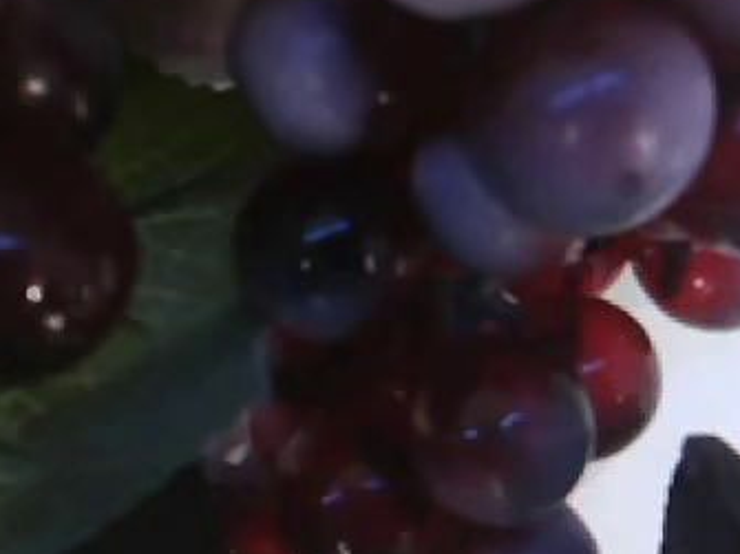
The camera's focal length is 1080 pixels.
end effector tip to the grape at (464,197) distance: 1.4 in
